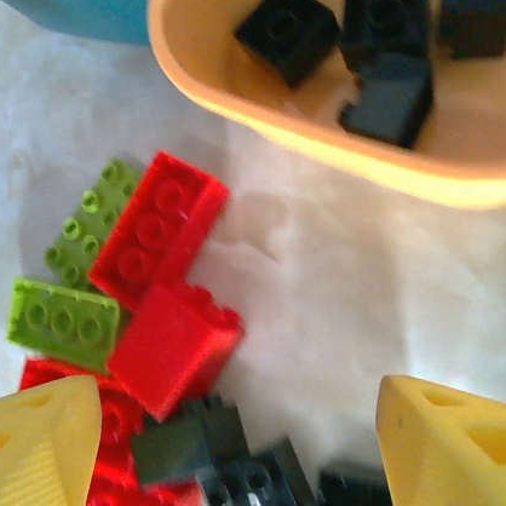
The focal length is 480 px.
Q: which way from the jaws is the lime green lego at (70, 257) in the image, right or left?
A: left
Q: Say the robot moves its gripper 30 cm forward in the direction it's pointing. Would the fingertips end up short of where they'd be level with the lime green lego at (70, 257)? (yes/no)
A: no
